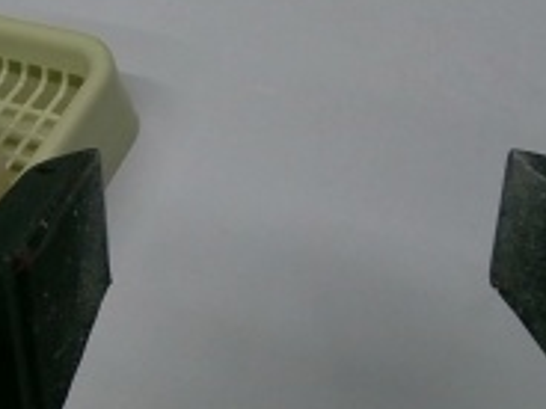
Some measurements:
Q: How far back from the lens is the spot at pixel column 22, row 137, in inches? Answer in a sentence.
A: From the viewpoint of this photo, the spot at pixel column 22, row 137 is 8.5 inches away.
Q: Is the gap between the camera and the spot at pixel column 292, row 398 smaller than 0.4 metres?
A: yes
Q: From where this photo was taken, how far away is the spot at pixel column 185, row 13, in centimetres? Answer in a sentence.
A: The camera sees the spot at pixel column 185, row 13 at a depth of 27.1 centimetres.
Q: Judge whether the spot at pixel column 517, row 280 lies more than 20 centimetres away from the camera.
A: no
